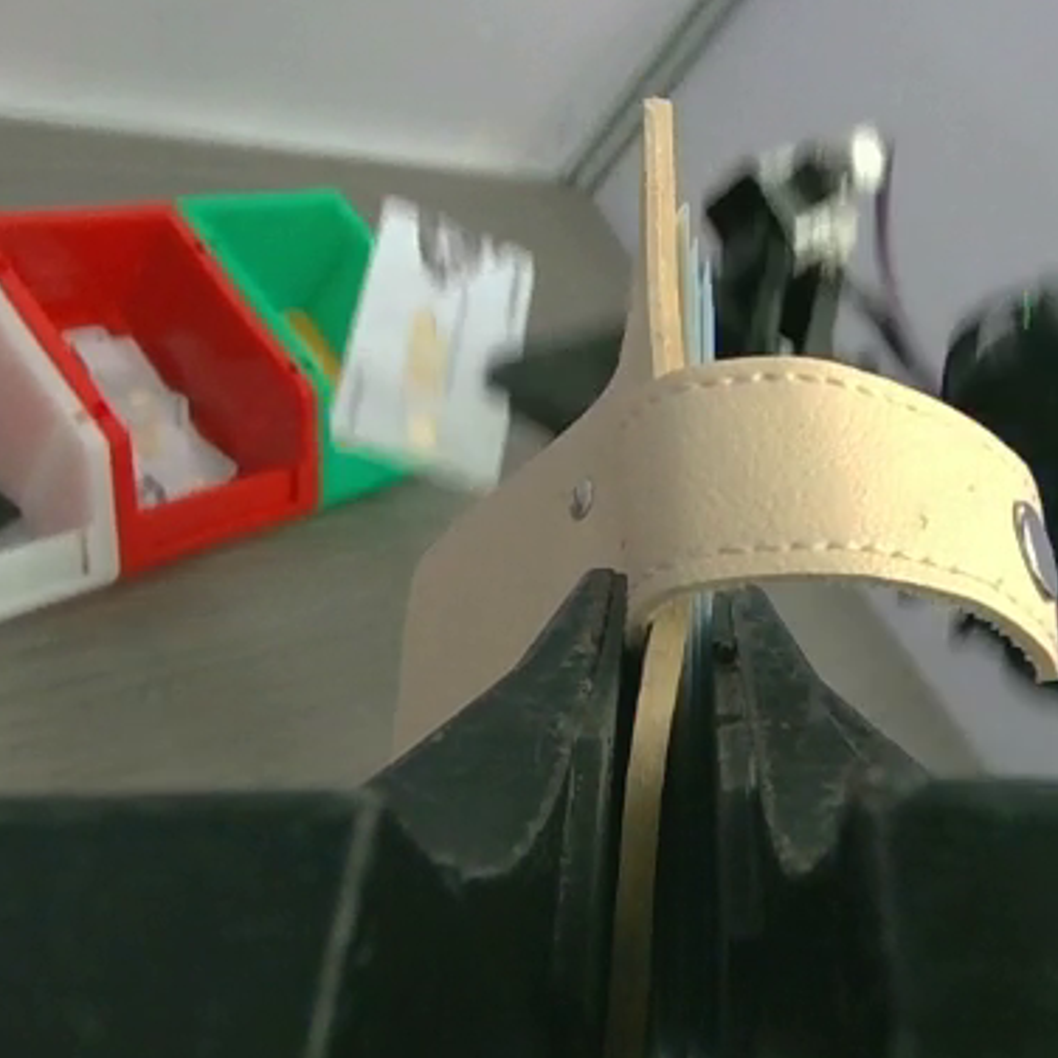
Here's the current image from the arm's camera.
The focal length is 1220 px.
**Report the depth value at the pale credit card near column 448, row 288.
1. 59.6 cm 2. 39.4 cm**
2.

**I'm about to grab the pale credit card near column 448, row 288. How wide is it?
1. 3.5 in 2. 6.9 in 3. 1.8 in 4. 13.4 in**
3.

